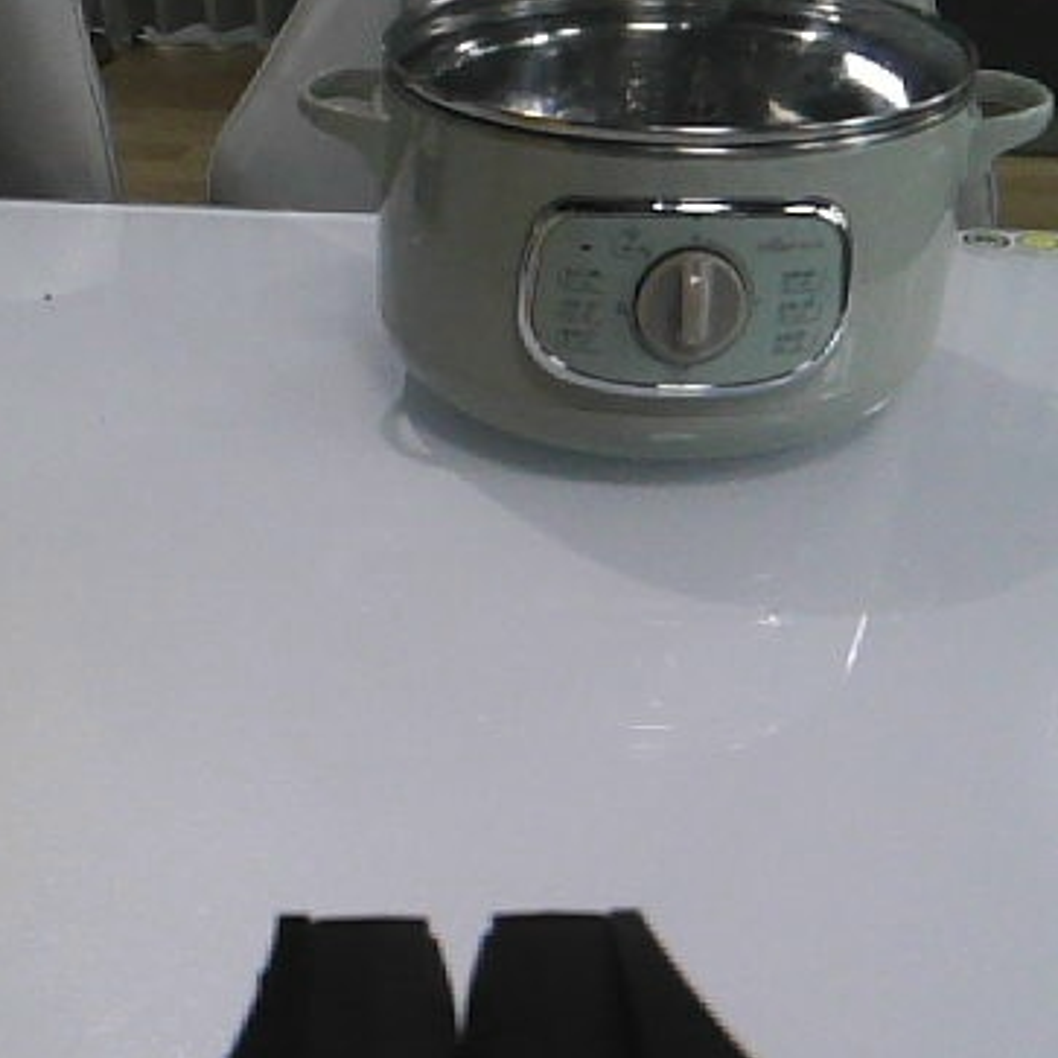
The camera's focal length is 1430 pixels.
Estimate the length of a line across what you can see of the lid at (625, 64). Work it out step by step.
True size: about 22.8 cm
Edge pixels: (388, 58), (971, 73)
Apparent size = sqrt((971 - 388)^2 + (73 - 58)^2) = 583 px
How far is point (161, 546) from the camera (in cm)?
54.8
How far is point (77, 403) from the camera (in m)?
0.643
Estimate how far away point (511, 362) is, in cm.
55.6
